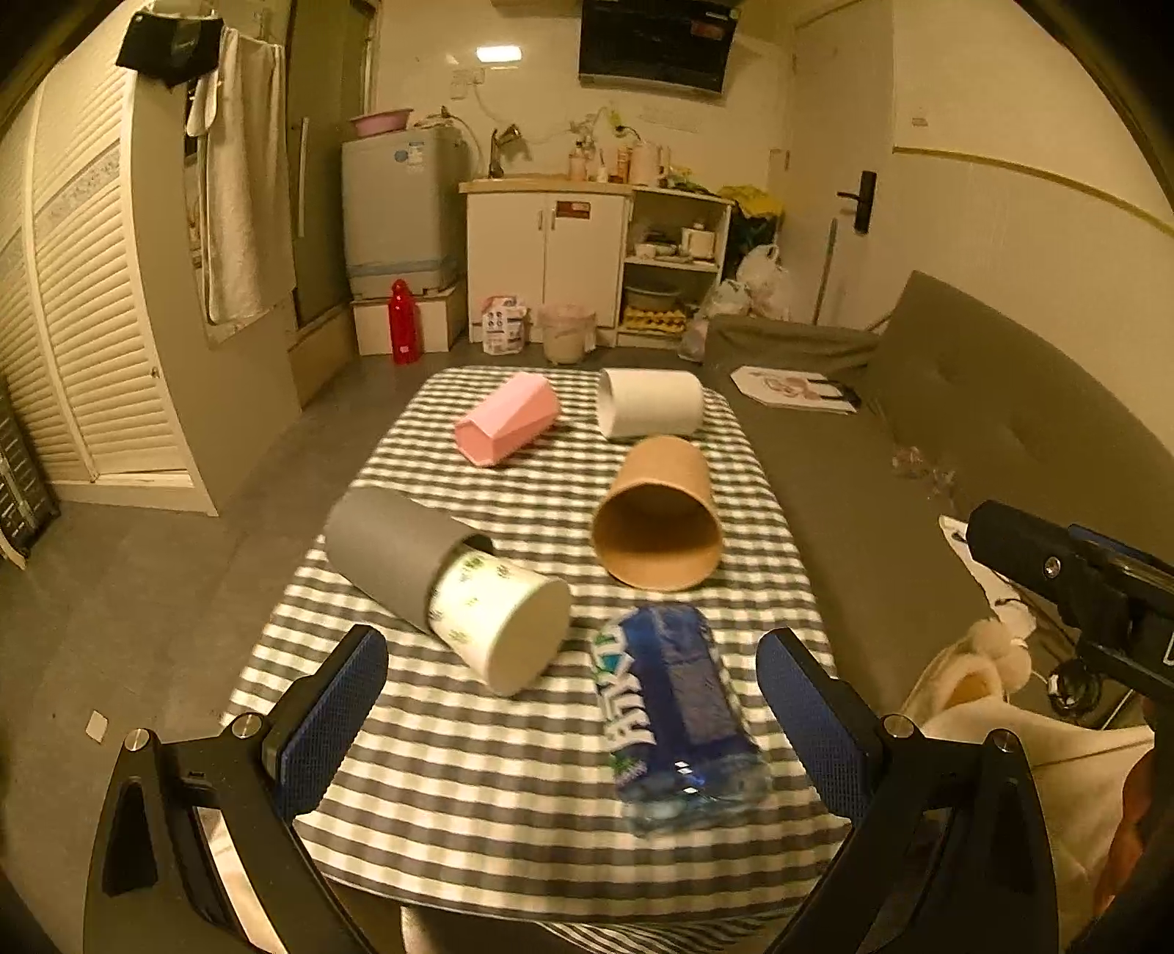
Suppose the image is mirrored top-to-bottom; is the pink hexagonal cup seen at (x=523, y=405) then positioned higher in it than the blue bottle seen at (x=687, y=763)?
no
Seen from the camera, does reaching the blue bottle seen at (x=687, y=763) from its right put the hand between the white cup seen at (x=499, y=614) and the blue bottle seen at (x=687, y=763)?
no
